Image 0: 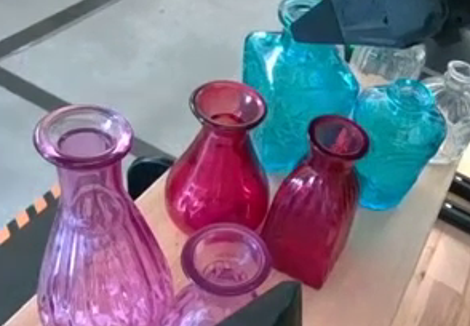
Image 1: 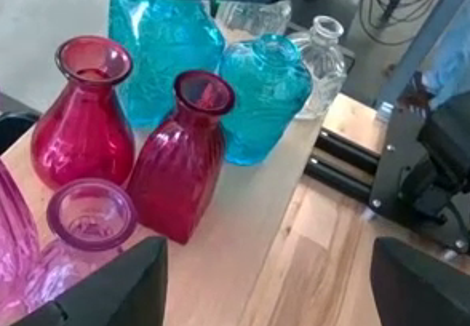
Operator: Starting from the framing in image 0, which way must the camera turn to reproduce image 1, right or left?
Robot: right
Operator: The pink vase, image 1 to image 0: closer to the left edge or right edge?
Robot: right edge
